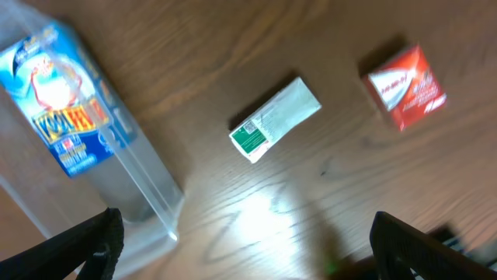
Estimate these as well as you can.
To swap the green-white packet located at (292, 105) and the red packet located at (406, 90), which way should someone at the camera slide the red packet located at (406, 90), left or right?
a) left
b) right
a
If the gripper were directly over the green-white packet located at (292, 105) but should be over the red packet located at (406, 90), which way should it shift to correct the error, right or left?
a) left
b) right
b
